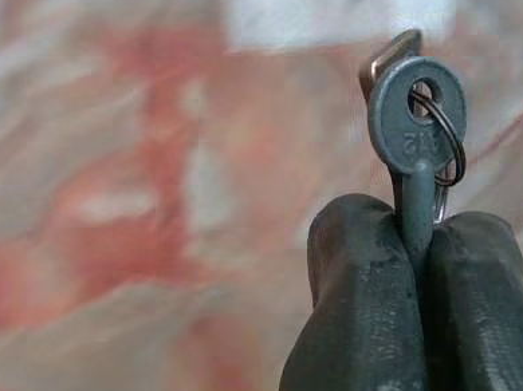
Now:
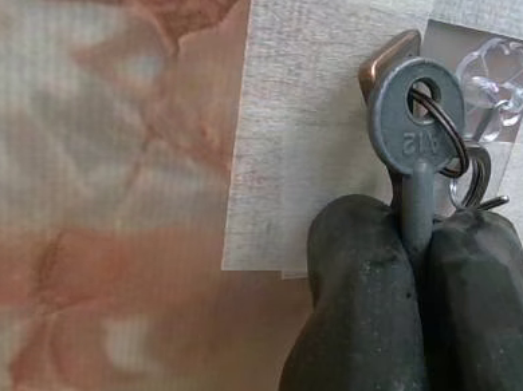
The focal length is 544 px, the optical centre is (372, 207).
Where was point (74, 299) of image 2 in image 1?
[171, 72]
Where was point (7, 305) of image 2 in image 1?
[141, 77]
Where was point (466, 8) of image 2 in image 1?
out of view
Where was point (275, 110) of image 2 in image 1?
out of view
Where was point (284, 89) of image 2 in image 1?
out of view
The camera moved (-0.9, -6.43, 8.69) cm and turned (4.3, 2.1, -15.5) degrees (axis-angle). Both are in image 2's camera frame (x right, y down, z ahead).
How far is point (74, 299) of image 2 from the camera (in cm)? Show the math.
Match in image 1: (171, 72)
Lens distortion: small
With the camera's turn undone = (171, 72) rotated by (-4.3, -2.1, 15.5) degrees = (190, 62)
Disparity in y = 62 − 299 = -237 px
Pixels from centre = 62 − 207 = -145 px
Depth = (focal length × move down − pixels from centre × move ahead) / disparity = (544 × (-6.43) − (-145) × 8.69) / (-237) = (-3497.92 − (-1260.05)) / (-237) = -2237.87 / (-237) = 9.4 cm
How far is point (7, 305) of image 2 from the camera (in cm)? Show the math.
Match in image 1: (141, 77)
Lens distortion: small
With the camera's turn undone = (141, 77) rotated by (-4.3, -2.1, 15.5) degrees = (160, 58)
Disparity in y = 58 − 305 = -247 px
Pixels from centre = 58 − 207 = -149 px
Depth = (focal length × move down − pixels from centre × move ahead) / disparity = (544 × (-6.43) − (-149) × 8.69) / (-247) = (-3497.92 − (-1294.81)) / (-247) = -2203.11 / (-247) = 8.9 cm
